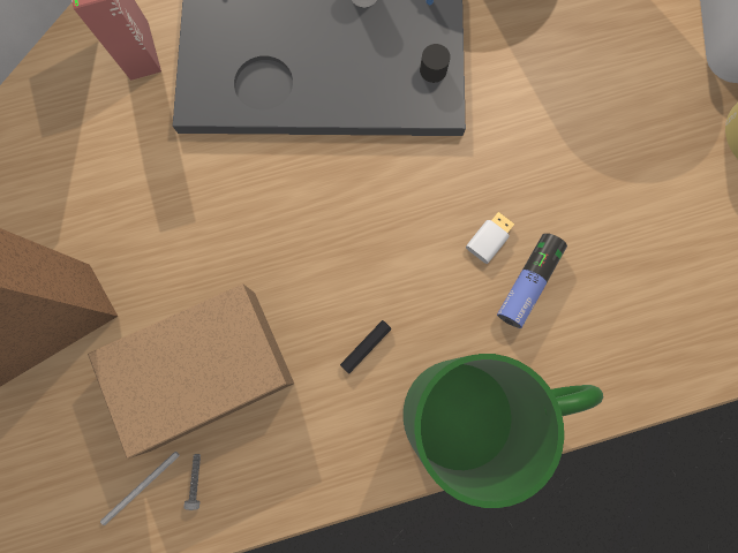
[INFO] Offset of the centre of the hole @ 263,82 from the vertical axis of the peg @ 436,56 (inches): 4.8
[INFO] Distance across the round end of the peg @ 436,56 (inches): 0.8
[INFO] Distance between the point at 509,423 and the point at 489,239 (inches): 4.8
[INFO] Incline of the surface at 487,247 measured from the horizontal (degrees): 1
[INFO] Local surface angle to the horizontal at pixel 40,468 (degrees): 0
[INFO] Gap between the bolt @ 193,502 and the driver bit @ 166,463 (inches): 0.4
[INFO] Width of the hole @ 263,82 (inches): 1.7
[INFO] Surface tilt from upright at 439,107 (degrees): 90
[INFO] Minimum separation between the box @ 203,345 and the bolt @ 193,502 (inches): 0.5
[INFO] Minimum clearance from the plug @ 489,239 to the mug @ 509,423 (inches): 2.7
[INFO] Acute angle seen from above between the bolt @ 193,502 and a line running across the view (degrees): 87
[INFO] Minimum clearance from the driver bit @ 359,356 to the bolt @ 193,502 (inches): 4.2
